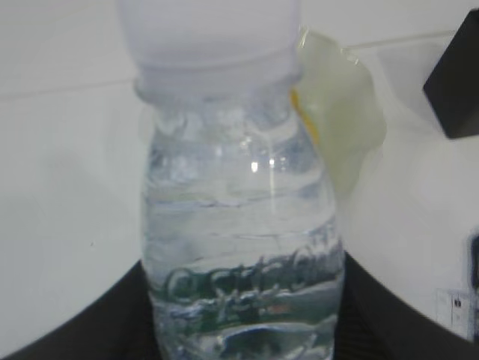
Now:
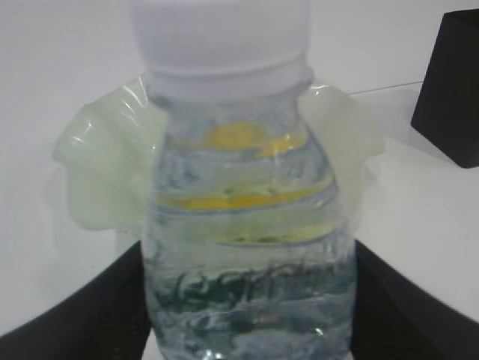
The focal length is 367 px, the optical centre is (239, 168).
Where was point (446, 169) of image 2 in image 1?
[437, 139]
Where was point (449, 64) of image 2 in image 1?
[460, 57]
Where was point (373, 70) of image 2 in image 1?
[407, 15]
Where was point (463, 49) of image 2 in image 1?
[473, 51]
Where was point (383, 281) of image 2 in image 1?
on the gripper
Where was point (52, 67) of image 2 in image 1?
out of view
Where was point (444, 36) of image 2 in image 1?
[462, 33]
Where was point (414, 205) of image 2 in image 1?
[402, 170]
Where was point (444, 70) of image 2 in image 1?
[456, 60]
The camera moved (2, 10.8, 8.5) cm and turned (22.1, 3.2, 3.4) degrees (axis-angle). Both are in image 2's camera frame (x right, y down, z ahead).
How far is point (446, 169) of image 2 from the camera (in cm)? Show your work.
Same point in image 1: (437, 139)
Lens distortion: small
Corrected for the turn = (437, 139) rotated by (-22.1, -3.2, -3.4) degrees = (420, 271)
Disparity in y = 271 - 169 = 102 px
Pixels from centre = 271 - 168 = 103 px
Depth = (focal length * move down - pixels from centre * move ahead) / disparity = (367 * 10.8 - 103 * 8.5) / 102 = (3963.6 - 875.5) / 102 = 3088.1 / 102 = 30.3 cm
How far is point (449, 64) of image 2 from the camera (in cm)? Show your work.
Same point in image 1: (460, 57)
Lens distortion: small
Corrected for the turn = (460, 57) rotated by (-22.1, -3.2, -3.4) degrees = (422, 192)
Disparity in y = 192 - 64 = 128 px
Pixels from centre = 192 - 168 = 24 px
Depth = (focal length * move down - pixels from centre * move ahead) / disparity = (367 * 10.8 - 24 * 8.5) / 128 = (3963.6 - 204) / 128 = 3759.6 / 128 = 29.4 cm
